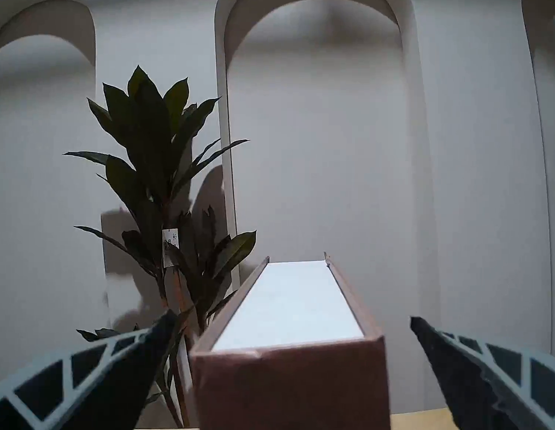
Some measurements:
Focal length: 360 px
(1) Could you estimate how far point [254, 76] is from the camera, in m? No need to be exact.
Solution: 1.6
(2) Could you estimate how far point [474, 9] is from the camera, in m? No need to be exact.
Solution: 1.3
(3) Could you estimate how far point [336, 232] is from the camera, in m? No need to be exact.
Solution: 1.5
